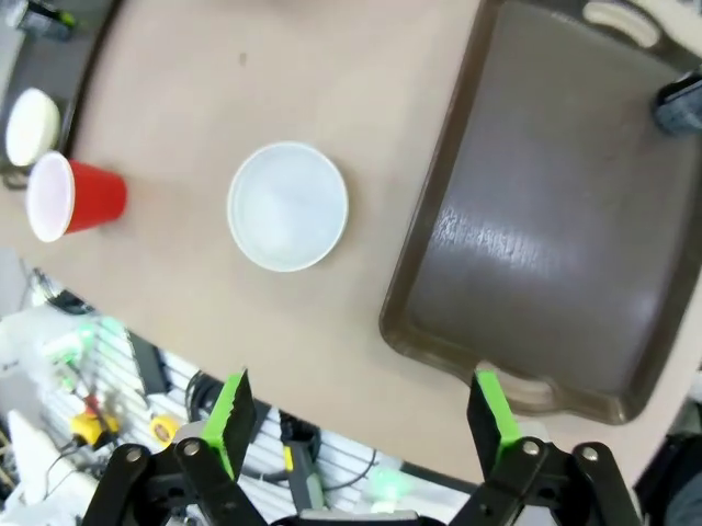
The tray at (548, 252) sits 13.2 inches from the camera.
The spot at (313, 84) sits 14.5 inches from the camera.
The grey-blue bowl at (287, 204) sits 15.3 inches from the camera.
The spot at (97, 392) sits 27.3 inches from the camera.
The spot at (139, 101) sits 16.6 inches from the camera.
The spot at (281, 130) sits 15.1 inches from the camera.
